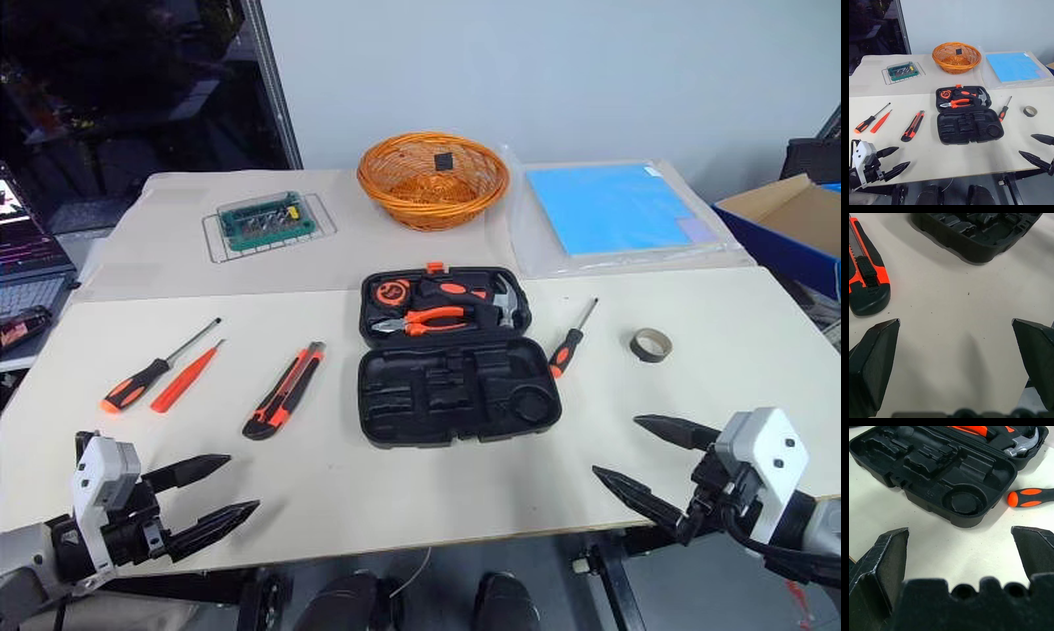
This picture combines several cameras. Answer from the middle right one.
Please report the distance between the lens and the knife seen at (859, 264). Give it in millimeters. around 146 millimeters
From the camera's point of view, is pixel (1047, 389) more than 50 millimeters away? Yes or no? yes
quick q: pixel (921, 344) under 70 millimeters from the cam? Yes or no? no
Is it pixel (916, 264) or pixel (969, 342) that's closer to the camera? pixel (969, 342)
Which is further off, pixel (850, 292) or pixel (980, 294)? pixel (980, 294)
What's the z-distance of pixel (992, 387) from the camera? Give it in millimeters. around 135 millimeters
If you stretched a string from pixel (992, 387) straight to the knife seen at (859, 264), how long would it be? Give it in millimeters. around 154 millimeters
